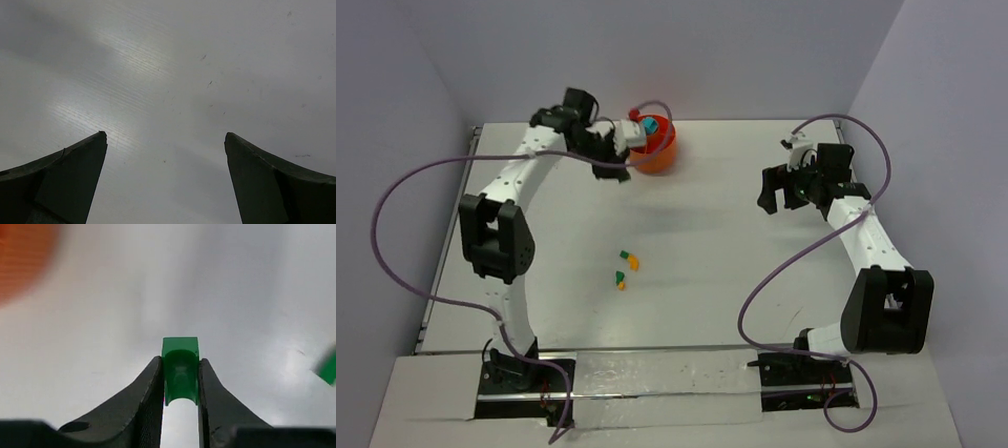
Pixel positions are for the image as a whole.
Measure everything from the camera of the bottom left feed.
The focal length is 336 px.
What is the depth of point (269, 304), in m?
0.304
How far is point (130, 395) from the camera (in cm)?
10.0
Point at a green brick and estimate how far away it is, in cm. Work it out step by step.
Pixel: (180, 356)
Edge pixels: (180, 337), (180, 398)
Apparent span = 398 - 337 = 61 px
Actual span ≈ 2.6 cm
Distance = focal length · actual span / apparent span = 336 · 2.6 / 61 = 14.3 cm
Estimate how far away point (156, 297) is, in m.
0.306
